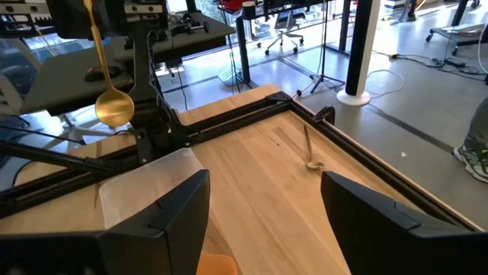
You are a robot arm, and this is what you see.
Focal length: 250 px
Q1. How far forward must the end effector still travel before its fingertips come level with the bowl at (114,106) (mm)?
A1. Approximately 169 mm

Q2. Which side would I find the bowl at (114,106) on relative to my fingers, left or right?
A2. Left

